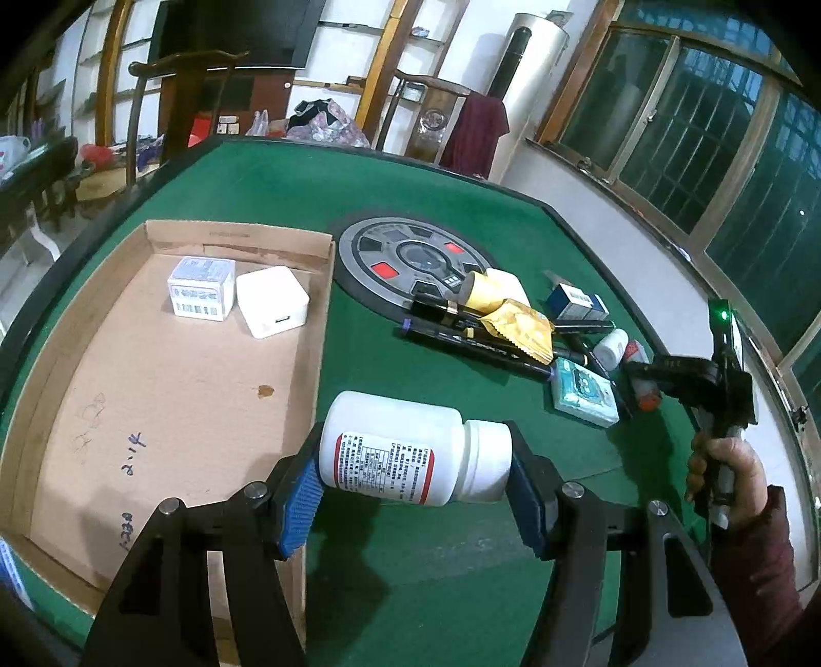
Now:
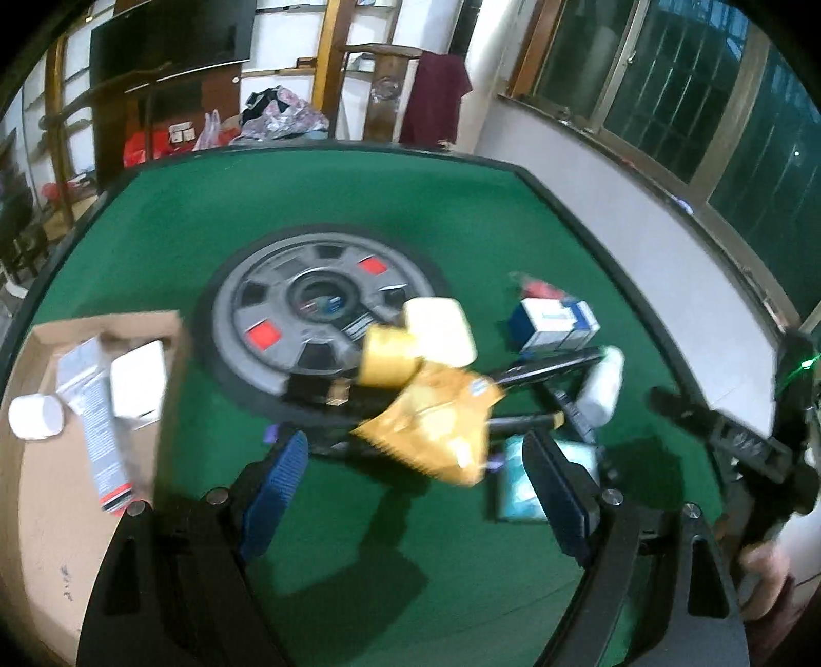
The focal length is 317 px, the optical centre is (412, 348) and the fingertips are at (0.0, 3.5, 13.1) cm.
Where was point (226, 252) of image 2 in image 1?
[326, 216]
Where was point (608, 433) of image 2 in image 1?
[616, 376]
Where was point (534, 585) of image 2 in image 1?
[585, 462]
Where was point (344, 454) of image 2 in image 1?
[459, 344]
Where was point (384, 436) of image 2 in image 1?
[494, 324]
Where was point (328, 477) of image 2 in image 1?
[446, 360]
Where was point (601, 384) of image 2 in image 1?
[612, 342]
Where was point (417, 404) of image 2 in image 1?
[513, 311]
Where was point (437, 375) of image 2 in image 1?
[519, 303]
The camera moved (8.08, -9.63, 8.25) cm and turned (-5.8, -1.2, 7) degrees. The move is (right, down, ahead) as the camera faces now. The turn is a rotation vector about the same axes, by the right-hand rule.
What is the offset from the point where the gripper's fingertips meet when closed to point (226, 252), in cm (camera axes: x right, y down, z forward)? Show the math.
In image 1: (326, 216)
Lens distortion: too large to triangulate
Estimated depth ≈ 27.1 cm
Right of the camera ≈ -18.9 cm
Down from the camera ≈ -9.8 cm
From the fingertips = (right, down, depth) − fingertips = (-18.9, -9.8, 27.1) − (0.0, 3.5, 13.1) = (-18.9, -13.3, 14.0) cm
Would the fingertips close on that exact spot? no
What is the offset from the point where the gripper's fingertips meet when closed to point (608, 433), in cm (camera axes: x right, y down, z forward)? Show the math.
In image 1: (616, 376)
Lens distortion: too large to triangulate
Estimated depth ≈ 23.2 cm
Right of the camera ≈ 17.2 cm
Down from the camera ≈ 7.4 cm
From the fingertips = (right, down, depth) − fingertips = (17.2, 7.4, 23.2) − (0.0, 3.5, 13.1) = (17.2, 3.9, 10.1) cm
Would the fingertips close on that exact spot? no
